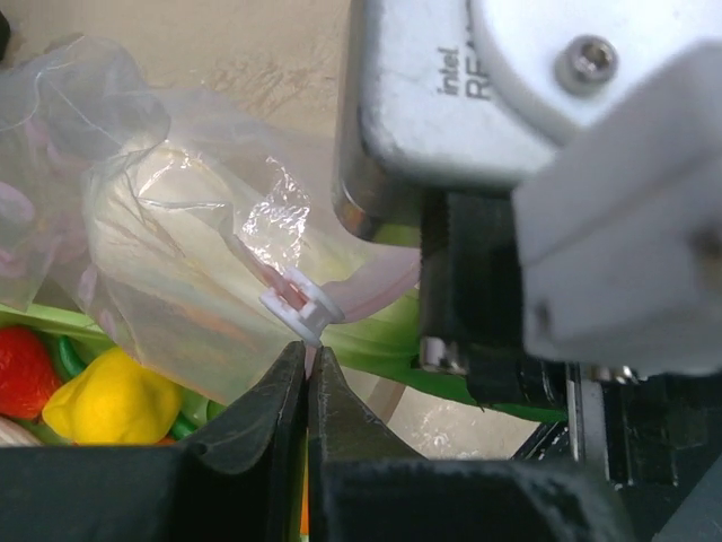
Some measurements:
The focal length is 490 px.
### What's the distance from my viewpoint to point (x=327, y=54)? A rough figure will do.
45 cm

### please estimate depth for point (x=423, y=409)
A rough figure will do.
41 cm

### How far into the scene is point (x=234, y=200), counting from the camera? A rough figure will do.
18 cm

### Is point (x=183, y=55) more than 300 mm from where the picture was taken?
yes

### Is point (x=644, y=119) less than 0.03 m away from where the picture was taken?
no

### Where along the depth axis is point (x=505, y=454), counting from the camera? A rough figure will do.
41 cm

